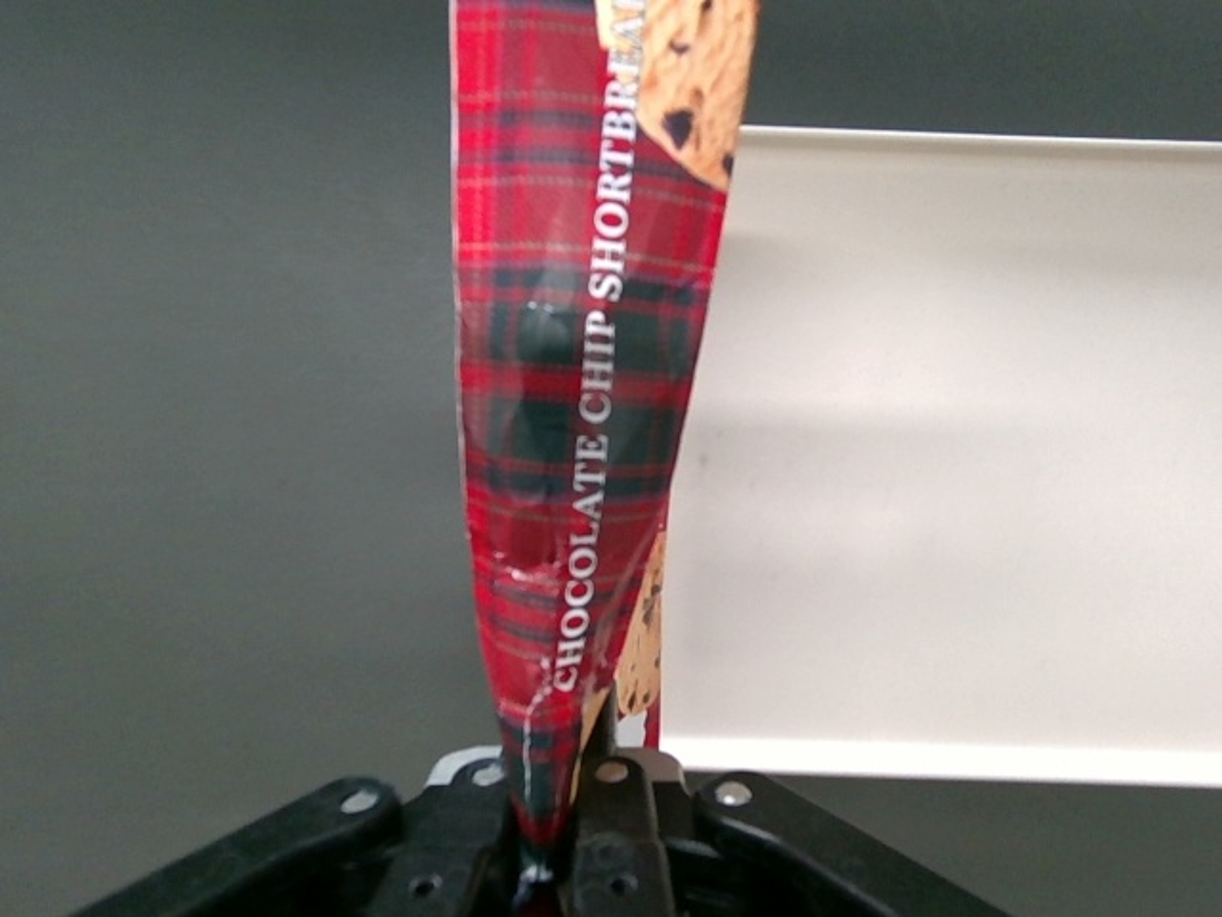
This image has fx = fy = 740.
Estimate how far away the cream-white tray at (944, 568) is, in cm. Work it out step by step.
Real size: about 27.5 cm
Opposite edges: (941, 775), (960, 136)
Apparent size = sqrt((960 - 941)^2 + (775 - 136)^2) = 639 px
Distance from the camera = focal length * real size / apparent size = 740 * 27.5 / 639 = 31.8 cm
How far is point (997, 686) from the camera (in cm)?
32.9
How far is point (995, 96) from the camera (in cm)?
28.6
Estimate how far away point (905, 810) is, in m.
0.340
